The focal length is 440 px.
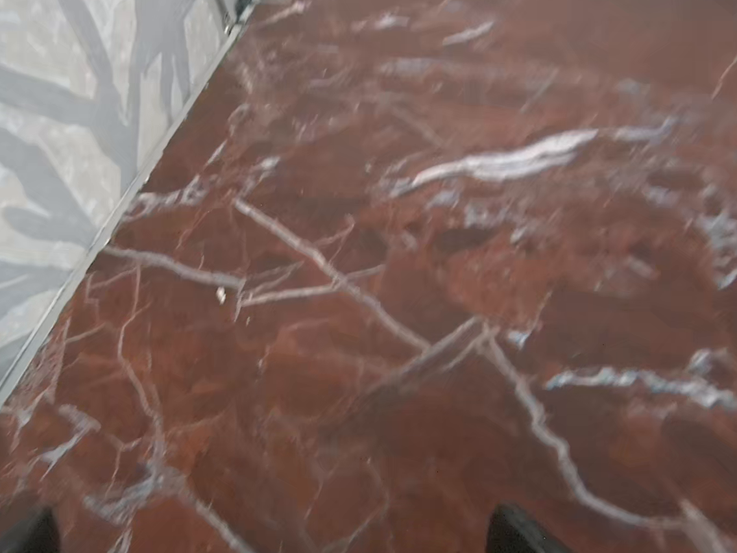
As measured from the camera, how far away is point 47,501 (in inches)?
6.70

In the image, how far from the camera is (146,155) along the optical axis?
369 mm

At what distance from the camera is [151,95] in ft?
1.202

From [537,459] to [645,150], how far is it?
0.487 feet

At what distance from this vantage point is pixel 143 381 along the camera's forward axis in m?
0.197

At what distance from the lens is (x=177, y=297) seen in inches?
8.72

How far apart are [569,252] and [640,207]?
0.120 ft

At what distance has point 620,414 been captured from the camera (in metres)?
0.174

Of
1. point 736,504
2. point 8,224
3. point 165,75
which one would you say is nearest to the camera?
point 736,504

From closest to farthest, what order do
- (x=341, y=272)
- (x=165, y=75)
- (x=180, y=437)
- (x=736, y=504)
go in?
1. (x=736, y=504)
2. (x=180, y=437)
3. (x=341, y=272)
4. (x=165, y=75)

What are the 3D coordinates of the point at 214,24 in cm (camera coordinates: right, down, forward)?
(-16.1, -24.5, 43.4)

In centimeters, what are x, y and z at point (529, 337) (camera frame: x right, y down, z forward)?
(6.1, 2.3, 19.2)

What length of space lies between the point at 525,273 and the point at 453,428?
0.236ft

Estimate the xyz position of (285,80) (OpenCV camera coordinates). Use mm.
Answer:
(-61, -132, 311)

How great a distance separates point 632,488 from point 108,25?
1.341ft

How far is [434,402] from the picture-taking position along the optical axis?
18.1 cm

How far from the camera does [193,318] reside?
0.214 m

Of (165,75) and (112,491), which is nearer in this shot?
(112,491)

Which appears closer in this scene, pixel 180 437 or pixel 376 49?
pixel 180 437

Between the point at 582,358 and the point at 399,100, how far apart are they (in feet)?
0.567

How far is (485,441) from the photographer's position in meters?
0.172

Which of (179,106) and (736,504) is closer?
(736,504)

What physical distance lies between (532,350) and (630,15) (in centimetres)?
21.0
